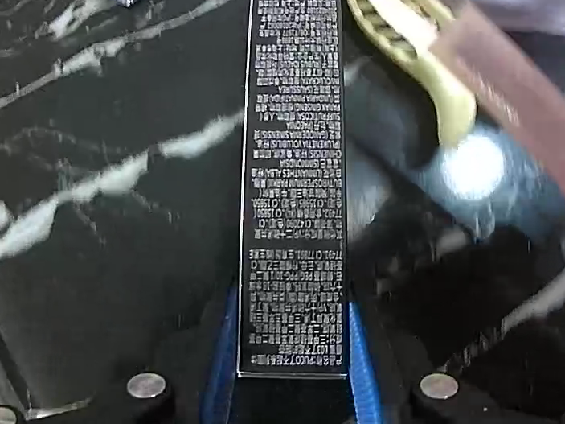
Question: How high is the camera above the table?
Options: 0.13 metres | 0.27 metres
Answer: 0.13 metres

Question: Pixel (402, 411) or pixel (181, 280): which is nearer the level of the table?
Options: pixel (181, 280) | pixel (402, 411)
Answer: pixel (181, 280)

